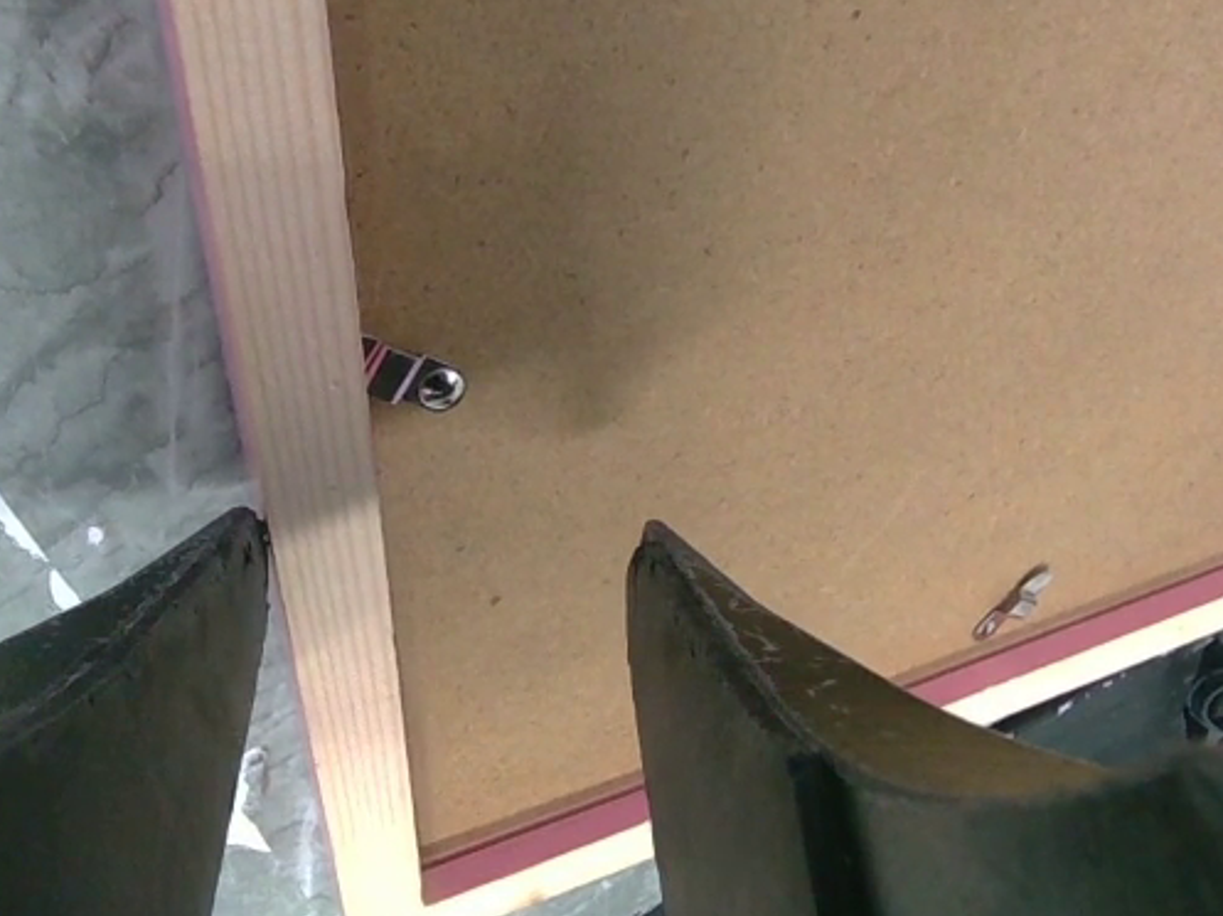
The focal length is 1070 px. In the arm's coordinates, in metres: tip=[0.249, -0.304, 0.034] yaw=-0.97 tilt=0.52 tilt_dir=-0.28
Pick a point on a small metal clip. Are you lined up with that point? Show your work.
Small metal clip: pixel (417, 377)
Going straight down, the gripper lands at: (415, 482)
Offset right in the picture ≈ 0.001 m
Offset up in the picture ≈ 0.019 m
Picture right, in the arm's axes = (cos(yaw), sin(yaw)) = (cos(-0.97), sin(-0.97)) = (0.565, -0.825)
Picture up, in the arm's axes = (-sin(yaw), cos(yaw)) = (0.825, 0.565)
Move = offset right * picture right + offset up * picture up = 0.001 * (0.565, -0.825) + 0.019 * (0.825, 0.565) = (0.016, 0.010) m
Goal = tip + move = (0.249, -0.304) + (0.016, 0.010) = (0.265, -0.294) m
Length of the move = sqrt(0.016^2 + 0.010^2) = 0.019 m
Lined up (within 0.02 m)? 0.019 < 0.02, so yes
